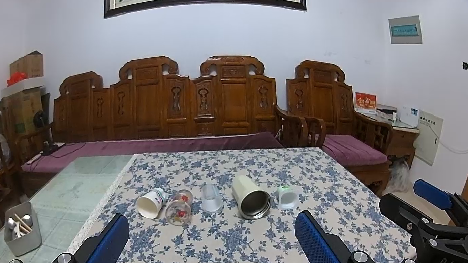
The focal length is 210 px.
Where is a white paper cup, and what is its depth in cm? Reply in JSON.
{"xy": [150, 204], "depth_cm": 54.7}
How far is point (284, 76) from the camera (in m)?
1.60
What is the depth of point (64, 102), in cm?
158.9
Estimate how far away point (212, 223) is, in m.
0.54
